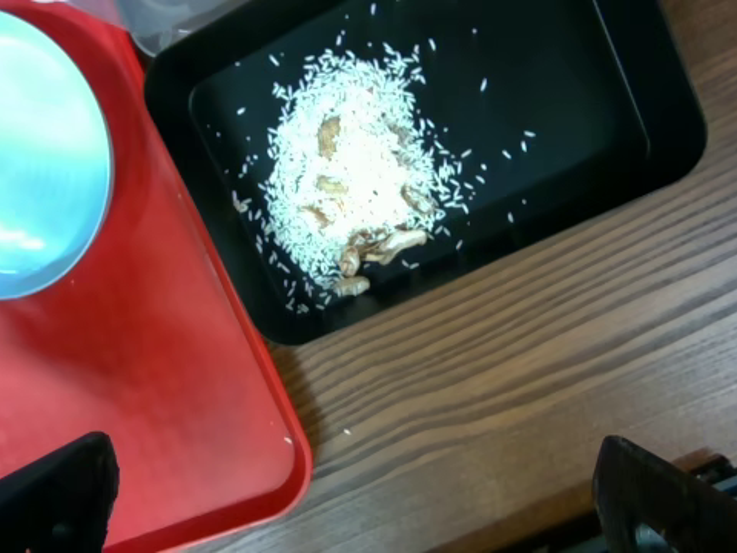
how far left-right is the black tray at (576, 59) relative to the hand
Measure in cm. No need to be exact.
right 13
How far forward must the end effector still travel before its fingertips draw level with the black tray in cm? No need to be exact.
25
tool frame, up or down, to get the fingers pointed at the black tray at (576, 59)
up
